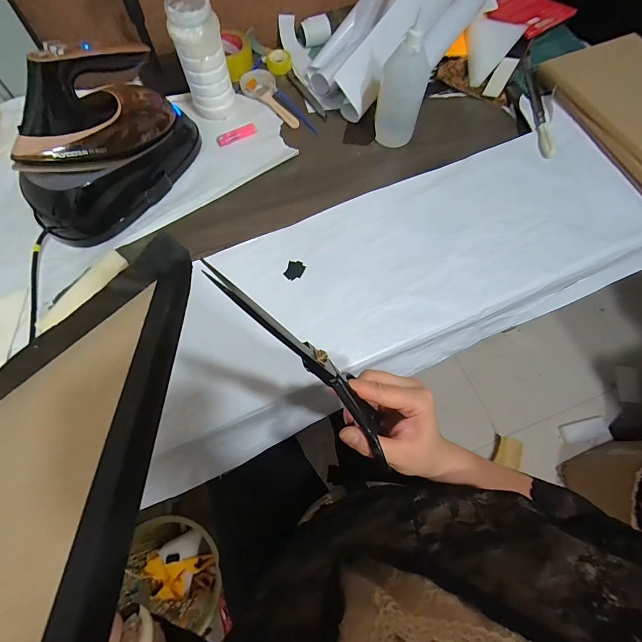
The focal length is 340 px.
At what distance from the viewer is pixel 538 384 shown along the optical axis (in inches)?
49.79

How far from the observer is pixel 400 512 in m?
0.304

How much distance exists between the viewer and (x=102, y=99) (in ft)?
1.636

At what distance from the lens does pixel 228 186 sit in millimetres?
606

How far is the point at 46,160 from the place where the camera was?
0.465 m

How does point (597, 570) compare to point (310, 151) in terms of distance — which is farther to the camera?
point (310, 151)

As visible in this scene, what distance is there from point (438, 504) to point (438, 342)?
285mm

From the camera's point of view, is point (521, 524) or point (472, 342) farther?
point (472, 342)

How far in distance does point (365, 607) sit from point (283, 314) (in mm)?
360

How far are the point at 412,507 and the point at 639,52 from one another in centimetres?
105.5

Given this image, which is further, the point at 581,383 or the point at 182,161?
the point at 581,383

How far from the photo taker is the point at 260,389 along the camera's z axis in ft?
1.530

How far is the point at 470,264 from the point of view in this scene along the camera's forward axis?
551 millimetres

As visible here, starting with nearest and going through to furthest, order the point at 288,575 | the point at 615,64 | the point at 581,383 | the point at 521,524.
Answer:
1. the point at 521,524
2. the point at 288,575
3. the point at 615,64
4. the point at 581,383

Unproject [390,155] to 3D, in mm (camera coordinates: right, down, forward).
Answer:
(133, -317, 656)

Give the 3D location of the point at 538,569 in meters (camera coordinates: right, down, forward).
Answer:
(0.142, 0.162, 0.223)

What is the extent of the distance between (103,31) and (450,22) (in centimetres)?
67.0

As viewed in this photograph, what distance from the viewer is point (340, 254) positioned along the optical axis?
1.781 ft

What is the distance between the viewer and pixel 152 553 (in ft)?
2.934

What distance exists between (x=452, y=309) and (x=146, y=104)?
1.957 feet

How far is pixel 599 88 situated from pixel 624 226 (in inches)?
20.63

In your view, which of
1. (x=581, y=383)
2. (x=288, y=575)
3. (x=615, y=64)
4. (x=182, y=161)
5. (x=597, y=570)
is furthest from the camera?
(x=581, y=383)

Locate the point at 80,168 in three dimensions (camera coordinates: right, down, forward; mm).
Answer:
(-346, -221, 494)
